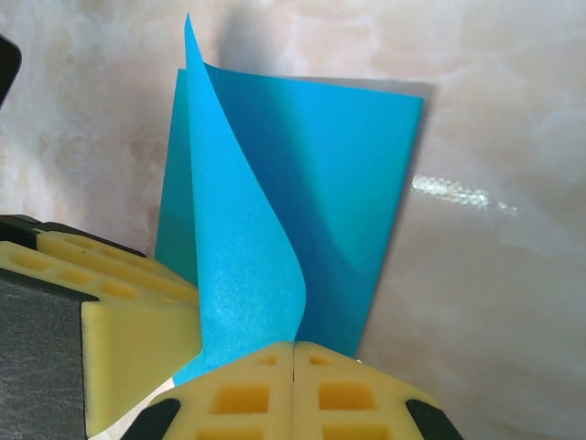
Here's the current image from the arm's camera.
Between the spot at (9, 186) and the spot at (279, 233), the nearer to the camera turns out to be the spot at (279, 233).
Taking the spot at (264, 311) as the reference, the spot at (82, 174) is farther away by 8.0 cm.
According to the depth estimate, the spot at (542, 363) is 7.4 cm from the camera.
